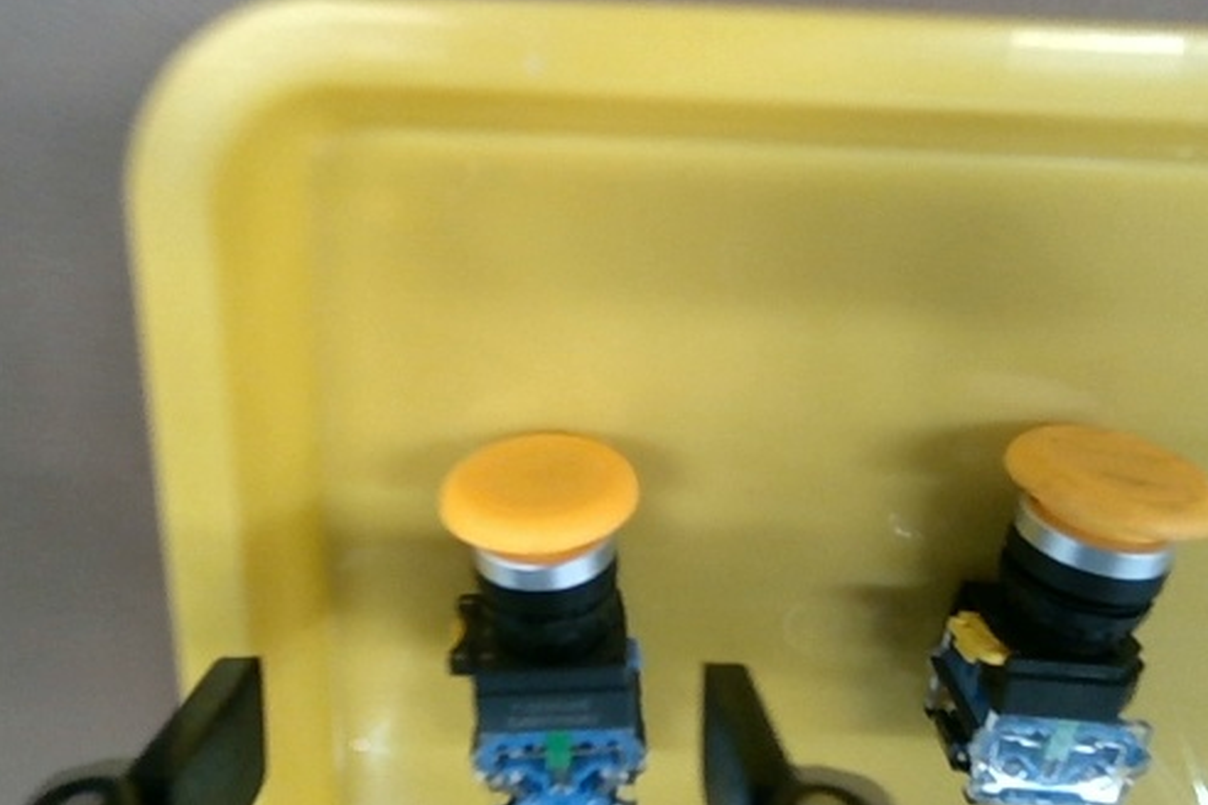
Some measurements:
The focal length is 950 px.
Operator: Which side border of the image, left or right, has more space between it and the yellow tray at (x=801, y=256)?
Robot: left
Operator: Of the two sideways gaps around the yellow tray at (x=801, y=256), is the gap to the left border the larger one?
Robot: yes
